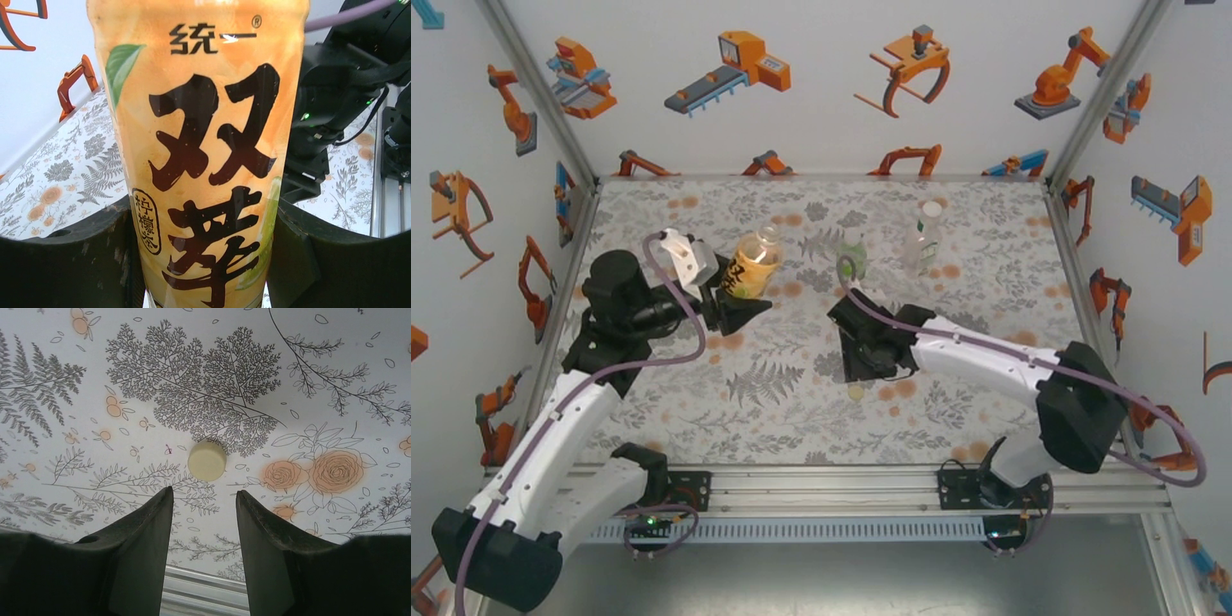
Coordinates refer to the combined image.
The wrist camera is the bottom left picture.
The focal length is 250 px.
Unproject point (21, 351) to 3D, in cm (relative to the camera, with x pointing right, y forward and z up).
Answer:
(-13.5, 18.3, 8.0)

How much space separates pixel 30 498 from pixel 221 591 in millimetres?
225

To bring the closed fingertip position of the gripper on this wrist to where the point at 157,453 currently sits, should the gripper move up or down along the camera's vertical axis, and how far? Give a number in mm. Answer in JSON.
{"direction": "up", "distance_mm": 25}

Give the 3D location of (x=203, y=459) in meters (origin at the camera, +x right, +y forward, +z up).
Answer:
(-0.003, 0.192, 0.001)

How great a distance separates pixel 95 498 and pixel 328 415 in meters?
0.213

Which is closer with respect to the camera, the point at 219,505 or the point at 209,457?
the point at 209,457

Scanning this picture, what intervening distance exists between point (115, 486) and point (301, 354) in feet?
0.606

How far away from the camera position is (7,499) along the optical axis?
0.258 meters

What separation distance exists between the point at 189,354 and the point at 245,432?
0.068 m

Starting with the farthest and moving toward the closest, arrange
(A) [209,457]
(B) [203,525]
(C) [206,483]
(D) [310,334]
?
1. (B) [203,525]
2. (C) [206,483]
3. (A) [209,457]
4. (D) [310,334]

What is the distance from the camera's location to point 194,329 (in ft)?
0.529

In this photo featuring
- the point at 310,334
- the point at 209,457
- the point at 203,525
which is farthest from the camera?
the point at 203,525

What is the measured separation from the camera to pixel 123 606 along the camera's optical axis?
0.069 metres

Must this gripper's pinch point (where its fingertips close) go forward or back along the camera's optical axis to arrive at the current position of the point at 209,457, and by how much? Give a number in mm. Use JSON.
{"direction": "forward", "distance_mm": 42}

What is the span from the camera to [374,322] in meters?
0.147

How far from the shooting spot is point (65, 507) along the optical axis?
9.92 inches

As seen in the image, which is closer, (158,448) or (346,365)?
(346,365)

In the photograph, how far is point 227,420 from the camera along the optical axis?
0.614ft

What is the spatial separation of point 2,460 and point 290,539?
10.63 inches

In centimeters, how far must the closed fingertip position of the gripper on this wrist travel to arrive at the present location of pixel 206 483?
6.7

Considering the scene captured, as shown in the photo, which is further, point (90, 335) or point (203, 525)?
point (203, 525)

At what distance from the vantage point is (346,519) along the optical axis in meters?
0.215

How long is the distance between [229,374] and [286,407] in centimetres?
4.6

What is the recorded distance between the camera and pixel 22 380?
0.634 feet

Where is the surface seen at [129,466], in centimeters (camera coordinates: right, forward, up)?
(-6.6, 21.7, -0.4)

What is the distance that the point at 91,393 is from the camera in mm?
191

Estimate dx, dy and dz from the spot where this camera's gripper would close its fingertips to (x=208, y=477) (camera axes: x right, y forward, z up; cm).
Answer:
(0.3, 5.0, 0.6)
